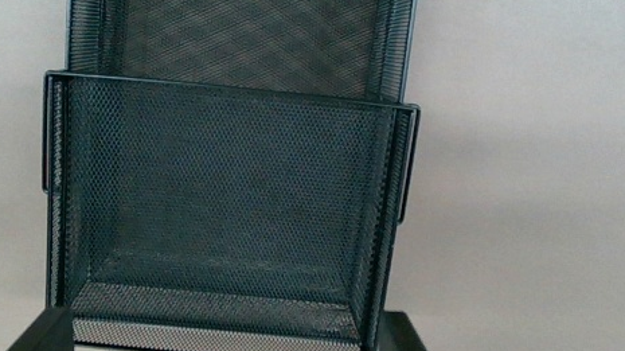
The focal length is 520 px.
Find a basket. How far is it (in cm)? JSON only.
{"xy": [225, 218], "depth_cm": 51.2}
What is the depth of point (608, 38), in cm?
49.7
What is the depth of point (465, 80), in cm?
50.2
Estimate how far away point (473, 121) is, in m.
0.51
